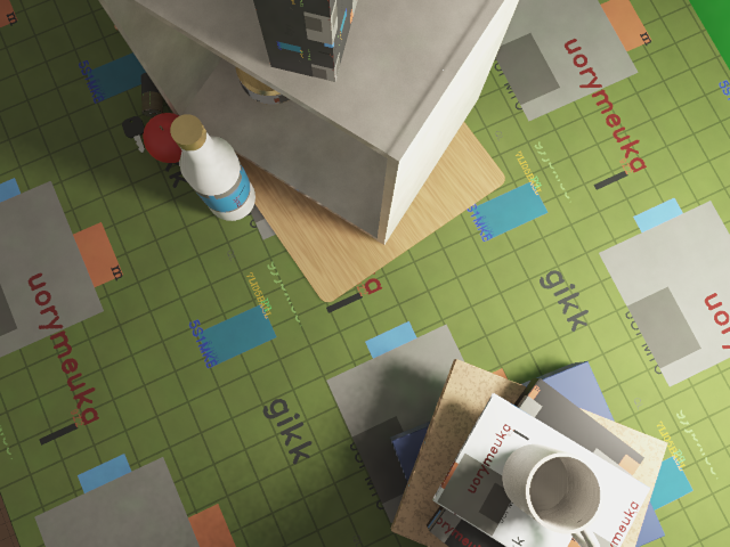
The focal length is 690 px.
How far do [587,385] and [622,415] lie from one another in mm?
87

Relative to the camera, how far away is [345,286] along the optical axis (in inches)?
33.56

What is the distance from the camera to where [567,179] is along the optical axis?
880 millimetres

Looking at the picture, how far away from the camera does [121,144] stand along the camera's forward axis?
881 millimetres

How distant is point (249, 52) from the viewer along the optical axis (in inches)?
22.01

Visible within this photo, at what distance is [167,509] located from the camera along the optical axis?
0.808m

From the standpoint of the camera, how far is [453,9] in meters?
0.567

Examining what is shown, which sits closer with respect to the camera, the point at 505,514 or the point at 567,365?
the point at 505,514

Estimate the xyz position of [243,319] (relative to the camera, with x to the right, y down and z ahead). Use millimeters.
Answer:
(-149, 57, 846)

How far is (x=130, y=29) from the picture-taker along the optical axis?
673 mm

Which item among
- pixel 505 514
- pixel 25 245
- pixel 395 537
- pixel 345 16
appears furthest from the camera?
pixel 25 245

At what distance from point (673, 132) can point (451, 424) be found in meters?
0.481

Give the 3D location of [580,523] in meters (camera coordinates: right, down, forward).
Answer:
(0.190, 0.221, 0.610)

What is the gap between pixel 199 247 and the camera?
0.860 meters

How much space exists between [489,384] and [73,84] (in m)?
0.646

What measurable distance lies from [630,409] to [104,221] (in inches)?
27.00

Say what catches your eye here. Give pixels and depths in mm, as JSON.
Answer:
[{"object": "battery", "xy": [151, 97], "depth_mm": 865}, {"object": "key", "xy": [135, 130], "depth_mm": 881}, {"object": "mug", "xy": [556, 490], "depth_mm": 698}, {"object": "bottle", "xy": [212, 170], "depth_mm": 705}]

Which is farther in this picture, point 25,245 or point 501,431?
point 25,245
